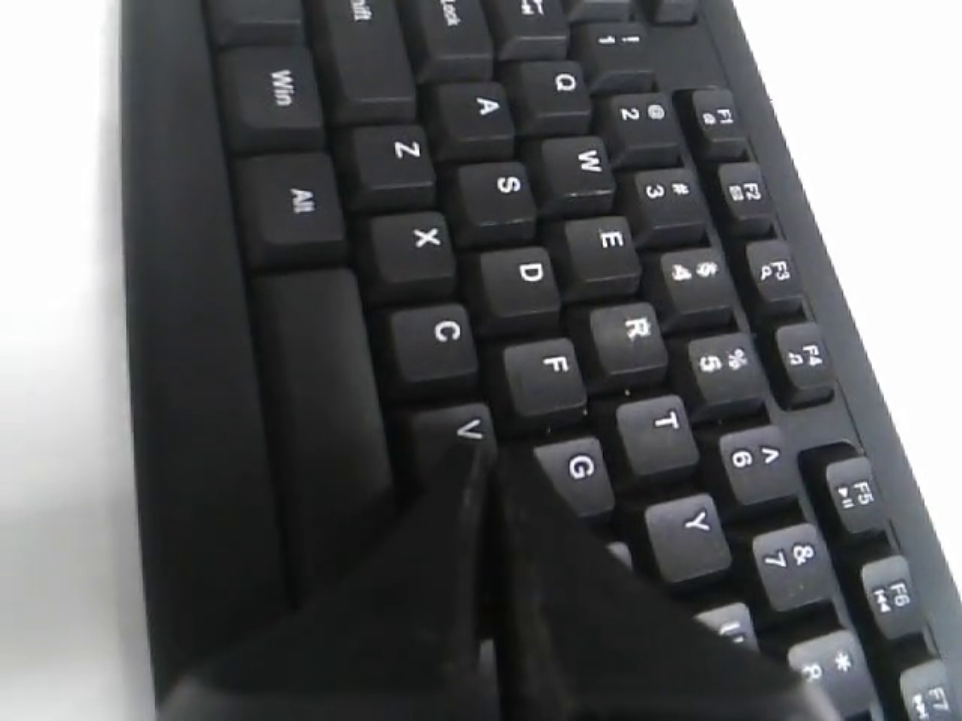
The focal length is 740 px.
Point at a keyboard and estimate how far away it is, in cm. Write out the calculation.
Position in the image: (511, 287)
Edges: (131, 360), (868, 360)
Apparent size = 868 - 131 = 737 px
Actual size ≈ 14.8 cm
Distance from the camera = focal length × actual size / apparent size = 740 × 14.8 / 737 = 14.9 cm
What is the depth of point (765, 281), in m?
0.158
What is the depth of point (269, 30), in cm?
14.8
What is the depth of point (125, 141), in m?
0.141
